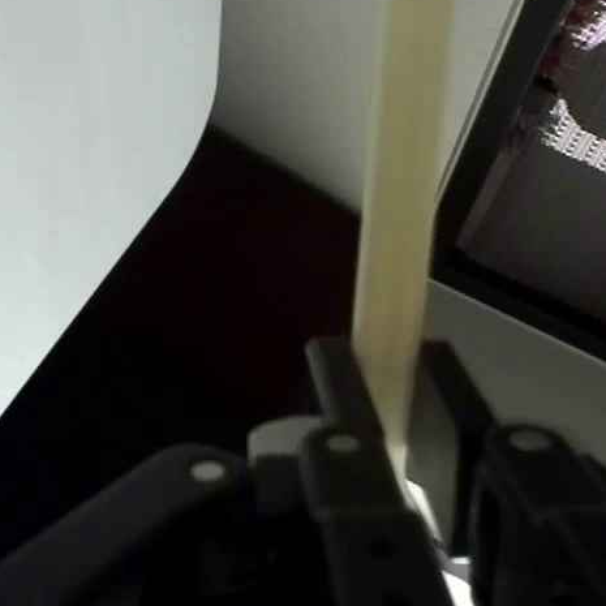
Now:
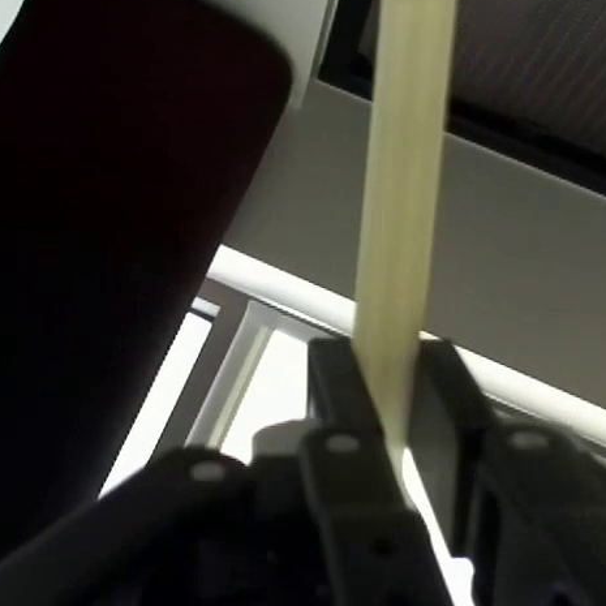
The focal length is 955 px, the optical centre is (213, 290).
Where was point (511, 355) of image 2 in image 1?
hidden
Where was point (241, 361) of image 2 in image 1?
hidden
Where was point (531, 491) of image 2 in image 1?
on the gripper
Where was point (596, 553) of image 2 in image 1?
on the gripper
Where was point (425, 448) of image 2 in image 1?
on the gripper
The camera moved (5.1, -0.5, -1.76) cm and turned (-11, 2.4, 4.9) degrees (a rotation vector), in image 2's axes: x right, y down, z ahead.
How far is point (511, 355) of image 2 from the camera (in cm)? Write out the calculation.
Match in image 1: hidden, so can't triangulate
Depth ≈ 109.5 cm
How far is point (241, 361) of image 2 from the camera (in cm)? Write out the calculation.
Match in image 1: hidden, so can't triangulate
Depth ≈ 121.2 cm
